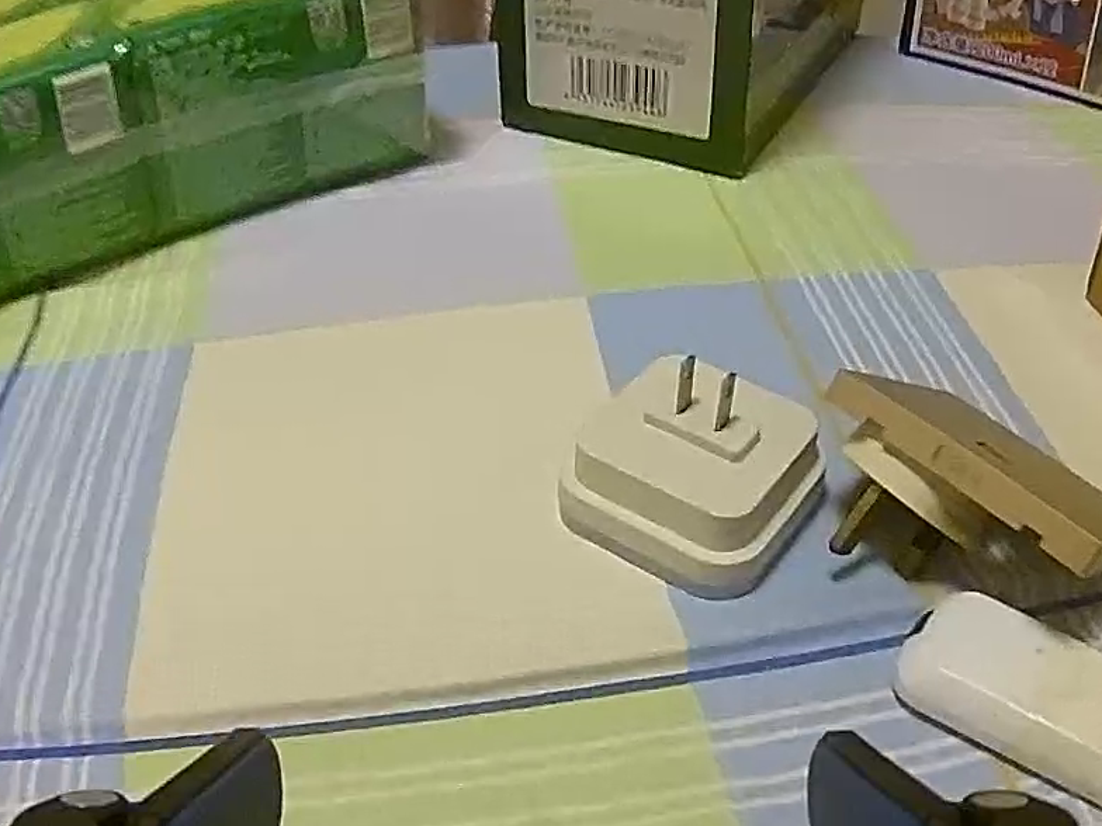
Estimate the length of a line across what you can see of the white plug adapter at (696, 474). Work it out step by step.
True size ≈ 6.4 cm
Edges: (589, 421), (797, 524)
Apparent size = √((797 - 589)² + (524 - 421)²) = 232 px
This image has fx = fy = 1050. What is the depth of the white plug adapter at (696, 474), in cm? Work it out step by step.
Depth = focal length × true size / apparent size = 1050 × 6.4 / 232 = 29.0 cm
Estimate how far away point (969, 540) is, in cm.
27.0
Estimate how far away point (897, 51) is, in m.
0.605
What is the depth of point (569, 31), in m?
0.448
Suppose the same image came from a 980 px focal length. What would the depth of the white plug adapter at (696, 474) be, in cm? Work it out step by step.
Depth = focal length × true size / apparent size = 980 × 6.4 / 232 = 27.0 cm
